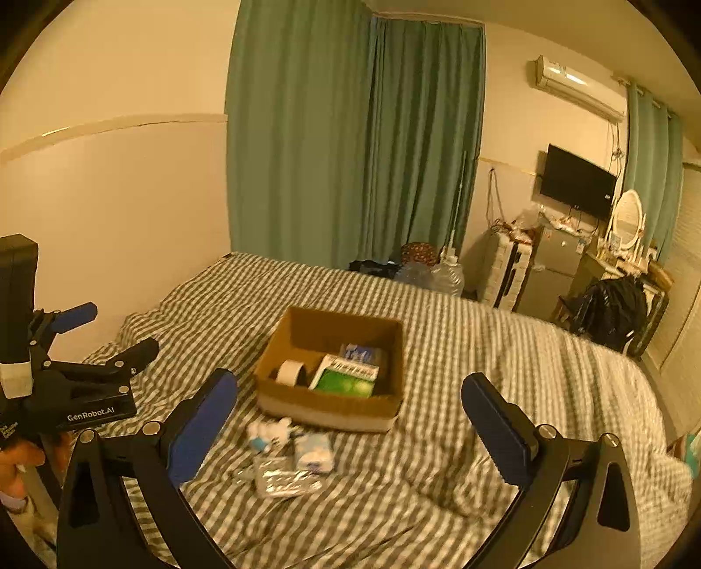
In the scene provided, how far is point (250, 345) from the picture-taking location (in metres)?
0.540

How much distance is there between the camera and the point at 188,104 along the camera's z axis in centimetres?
52.7

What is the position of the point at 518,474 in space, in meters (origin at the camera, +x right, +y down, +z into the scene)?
(0.052, 0.056, 0.058)

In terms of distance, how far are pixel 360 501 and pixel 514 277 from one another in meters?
1.856

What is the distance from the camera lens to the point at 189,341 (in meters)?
0.513

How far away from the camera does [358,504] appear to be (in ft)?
0.888

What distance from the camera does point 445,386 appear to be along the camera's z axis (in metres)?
0.484

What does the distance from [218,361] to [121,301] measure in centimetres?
33.0

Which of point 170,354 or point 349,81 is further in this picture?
point 349,81

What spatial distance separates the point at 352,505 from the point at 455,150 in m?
2.346

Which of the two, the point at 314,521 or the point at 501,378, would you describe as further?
the point at 501,378

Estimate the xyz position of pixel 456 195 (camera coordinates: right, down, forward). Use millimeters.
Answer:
(913, -851, 2106)

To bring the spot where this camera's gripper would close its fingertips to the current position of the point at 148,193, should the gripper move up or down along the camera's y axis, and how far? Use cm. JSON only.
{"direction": "up", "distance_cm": 29.7}

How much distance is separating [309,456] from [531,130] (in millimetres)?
2460

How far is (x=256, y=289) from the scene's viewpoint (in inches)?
28.42

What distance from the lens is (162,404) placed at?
1.332 feet

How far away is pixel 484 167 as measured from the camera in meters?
1.827

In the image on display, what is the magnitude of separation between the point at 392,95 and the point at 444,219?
1197 mm

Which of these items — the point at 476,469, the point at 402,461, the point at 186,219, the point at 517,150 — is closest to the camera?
the point at 476,469

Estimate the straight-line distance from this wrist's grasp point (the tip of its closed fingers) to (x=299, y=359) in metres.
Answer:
0.421

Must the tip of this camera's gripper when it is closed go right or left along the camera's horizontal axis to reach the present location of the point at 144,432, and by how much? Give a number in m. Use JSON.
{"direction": "left", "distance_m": 0.066}

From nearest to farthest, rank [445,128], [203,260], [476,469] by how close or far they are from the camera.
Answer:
[476,469] < [203,260] < [445,128]

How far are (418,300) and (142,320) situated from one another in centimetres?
71.3

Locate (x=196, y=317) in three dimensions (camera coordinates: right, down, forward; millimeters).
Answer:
(-387, 58, 599)

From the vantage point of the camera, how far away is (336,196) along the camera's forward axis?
68.23 inches

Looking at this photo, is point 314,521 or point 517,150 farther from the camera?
point 517,150

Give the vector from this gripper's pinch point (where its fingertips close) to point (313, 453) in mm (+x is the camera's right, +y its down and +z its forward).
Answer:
(-55, 190, 204)
